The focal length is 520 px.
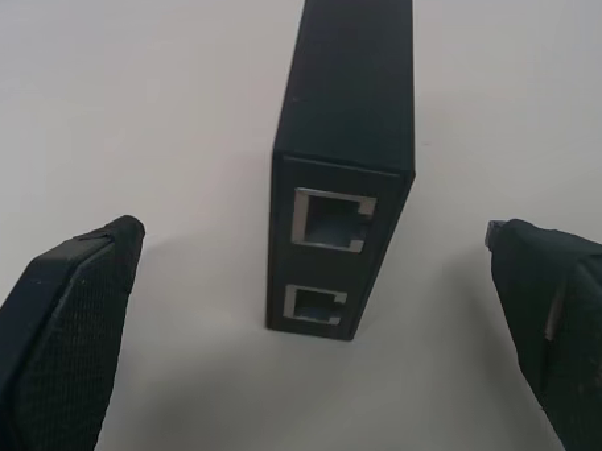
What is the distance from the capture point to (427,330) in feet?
0.342

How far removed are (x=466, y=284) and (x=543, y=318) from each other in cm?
2.6

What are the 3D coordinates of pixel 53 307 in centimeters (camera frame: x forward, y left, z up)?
(6.3, 3.0, -1.0)

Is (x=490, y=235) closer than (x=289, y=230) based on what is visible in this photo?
No

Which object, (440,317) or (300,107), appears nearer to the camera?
(300,107)

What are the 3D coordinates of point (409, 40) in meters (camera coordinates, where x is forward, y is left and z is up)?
(0.086, -0.018, 0.031)

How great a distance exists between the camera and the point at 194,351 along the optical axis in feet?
0.335

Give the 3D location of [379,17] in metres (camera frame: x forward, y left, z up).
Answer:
(0.090, -0.014, 0.036)

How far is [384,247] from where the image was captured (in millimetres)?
83

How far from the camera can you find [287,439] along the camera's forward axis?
0.095 m

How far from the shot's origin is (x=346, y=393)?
10.0cm

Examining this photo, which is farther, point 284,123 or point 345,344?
point 345,344

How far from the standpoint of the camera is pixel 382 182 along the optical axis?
0.071 meters

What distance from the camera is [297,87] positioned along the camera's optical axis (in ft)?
0.253

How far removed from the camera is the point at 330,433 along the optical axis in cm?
9.6

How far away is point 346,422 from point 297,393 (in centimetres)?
1.0

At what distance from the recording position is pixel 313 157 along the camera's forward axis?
70mm

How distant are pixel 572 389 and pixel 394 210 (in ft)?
0.111

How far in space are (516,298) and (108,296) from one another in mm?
66

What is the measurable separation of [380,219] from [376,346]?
0.037m
